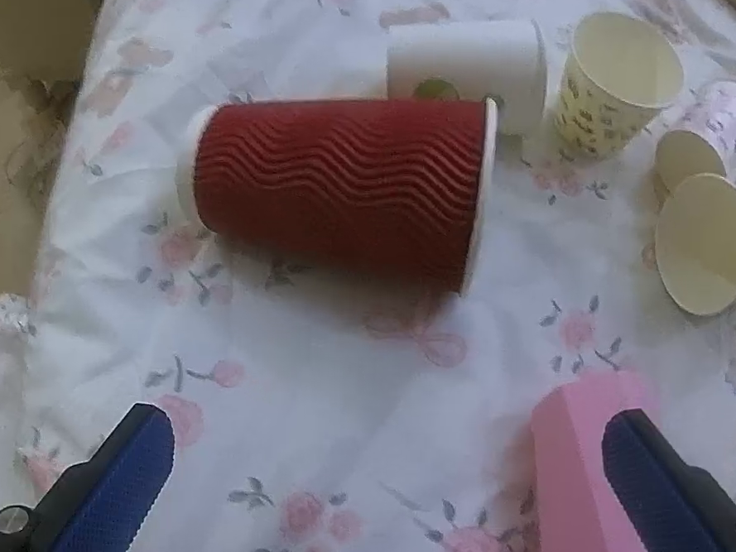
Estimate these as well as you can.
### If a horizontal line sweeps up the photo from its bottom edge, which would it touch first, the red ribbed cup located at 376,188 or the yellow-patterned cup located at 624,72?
the red ribbed cup

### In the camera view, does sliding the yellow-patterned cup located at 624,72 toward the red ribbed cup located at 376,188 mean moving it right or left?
left

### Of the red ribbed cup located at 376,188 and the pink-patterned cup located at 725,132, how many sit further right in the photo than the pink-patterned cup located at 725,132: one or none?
none

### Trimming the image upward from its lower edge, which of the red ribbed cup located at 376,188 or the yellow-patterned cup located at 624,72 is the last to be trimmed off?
the yellow-patterned cup

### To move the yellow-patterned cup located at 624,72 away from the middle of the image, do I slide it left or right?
right

